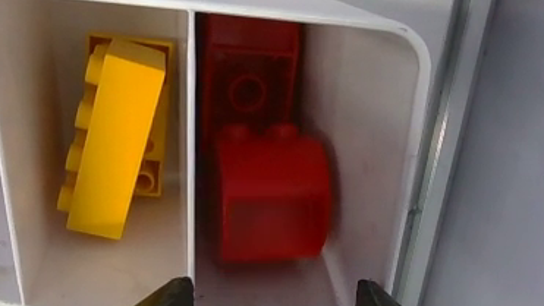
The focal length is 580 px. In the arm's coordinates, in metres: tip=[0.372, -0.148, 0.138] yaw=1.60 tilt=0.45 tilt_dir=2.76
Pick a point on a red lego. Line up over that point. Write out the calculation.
Red lego: at (270, 182)
Where the gripper would land: (255, 224)
Error right in the picture: about 0.005 m
Error up in the picture: about 0.013 m
Picture right, in the arm's axes = (cos(yaw), sin(yaw)) = (cos(1.60), sin(1.60)) = (-0.029, 1.000)
Picture up, in the arm's axes = (-sin(yaw), cos(yaw)) = (-1.000, -0.029)
Move = error right * picture right + error up * picture up = 0.005 * (-0.029, 1.000) + 0.013 * (-1.000, -0.029) = (-0.013, 0.005) m
Target = tip + move = (0.372, -0.148) + (-0.013, 0.005) = (0.359, -0.143) m
Length of the move = sqrt((-0.013)^2 + 0.005^2) = 0.014 m
Lined up before moving (within 0.02 m)? 0.014 < 0.02, so yes
